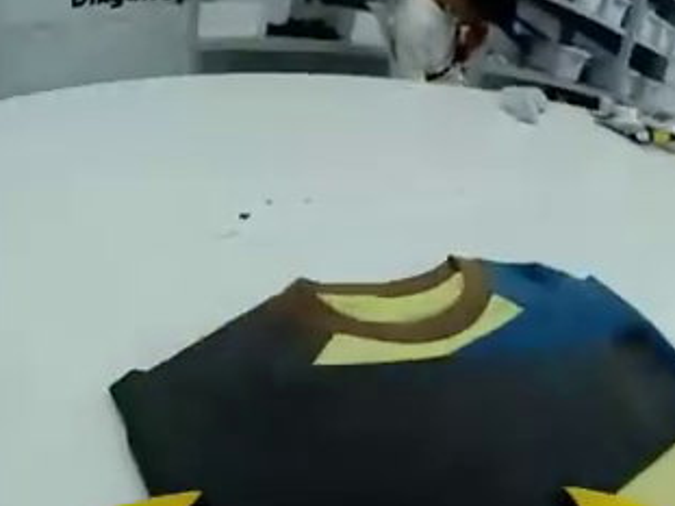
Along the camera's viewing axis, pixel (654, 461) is 186 mm out.
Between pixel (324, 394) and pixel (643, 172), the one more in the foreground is pixel (324, 394).
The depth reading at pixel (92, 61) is 791 mm.
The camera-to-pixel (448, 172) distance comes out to 507 mm.
